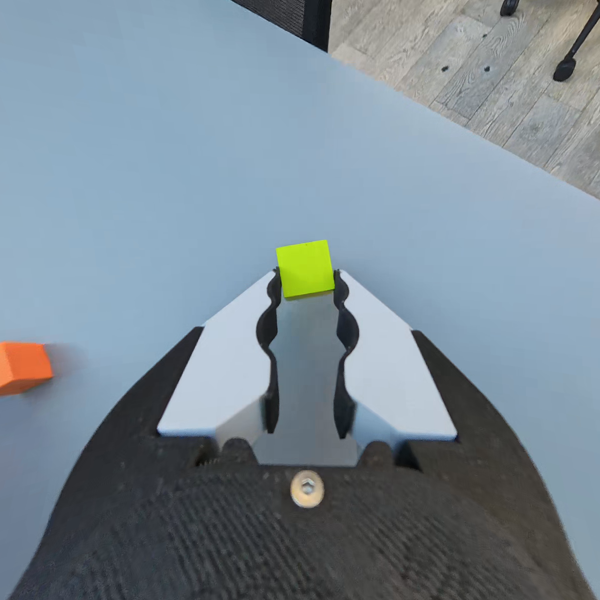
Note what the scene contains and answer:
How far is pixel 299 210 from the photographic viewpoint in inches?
7.83

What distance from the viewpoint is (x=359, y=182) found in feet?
0.652

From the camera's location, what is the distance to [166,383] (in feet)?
0.247

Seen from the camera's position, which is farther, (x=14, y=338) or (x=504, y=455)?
(x=14, y=338)

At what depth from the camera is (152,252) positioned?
0.665 ft

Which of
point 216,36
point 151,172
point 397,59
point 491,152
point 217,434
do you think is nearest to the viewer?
point 217,434

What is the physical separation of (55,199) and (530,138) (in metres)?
1.478

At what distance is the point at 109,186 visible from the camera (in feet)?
0.711

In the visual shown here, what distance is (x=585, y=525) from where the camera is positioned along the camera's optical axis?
0.146m

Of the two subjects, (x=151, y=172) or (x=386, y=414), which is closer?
(x=386, y=414)

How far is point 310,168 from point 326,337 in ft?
0.408

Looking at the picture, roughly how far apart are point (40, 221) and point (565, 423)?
0.378 meters

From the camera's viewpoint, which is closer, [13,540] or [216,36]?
[13,540]

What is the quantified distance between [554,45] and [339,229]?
1.726 m

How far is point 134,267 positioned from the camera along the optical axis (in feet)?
0.661

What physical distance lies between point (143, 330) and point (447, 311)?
0.202 m

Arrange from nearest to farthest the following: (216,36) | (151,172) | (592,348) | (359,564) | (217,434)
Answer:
(359,564) → (217,434) → (592,348) → (151,172) → (216,36)

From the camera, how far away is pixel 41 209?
0.218 meters

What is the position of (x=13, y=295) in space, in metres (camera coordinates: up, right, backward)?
(0.004, -0.204, -0.206)

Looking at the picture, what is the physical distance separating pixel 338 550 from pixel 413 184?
0.209 m

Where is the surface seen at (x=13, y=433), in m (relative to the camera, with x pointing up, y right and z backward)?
(-0.085, -0.183, -0.186)

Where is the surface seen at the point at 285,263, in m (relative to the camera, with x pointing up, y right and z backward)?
(0.018, -0.007, -0.135)

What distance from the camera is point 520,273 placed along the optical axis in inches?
6.92
